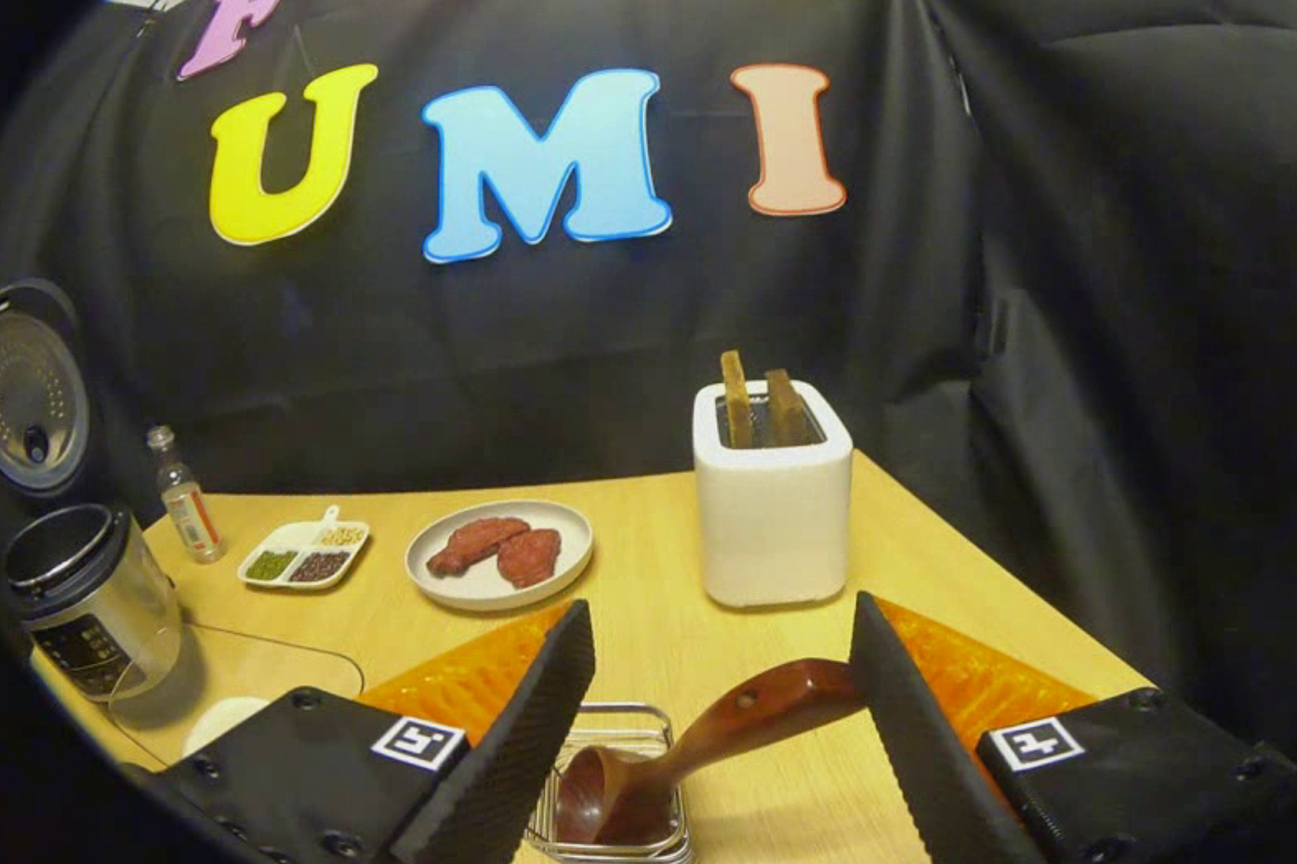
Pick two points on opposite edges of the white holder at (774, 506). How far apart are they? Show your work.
Actual size ≈ 11.6 cm
Edges: (697, 496), (849, 493)
Size in pixels = √((849 - 697)² + (496 - 493)²) = 152 px
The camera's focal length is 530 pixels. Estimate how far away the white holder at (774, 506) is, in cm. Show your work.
Depth = focal length · actual size / size in pixels = 530 · 11.6 / 152 = 40.4 cm
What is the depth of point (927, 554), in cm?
48.1
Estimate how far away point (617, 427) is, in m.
0.775
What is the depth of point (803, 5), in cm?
72.1
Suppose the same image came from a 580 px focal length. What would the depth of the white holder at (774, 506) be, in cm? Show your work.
Depth = focal length · actual size / size in pixels = 580 · 11.6 / 152 = 44.3 cm
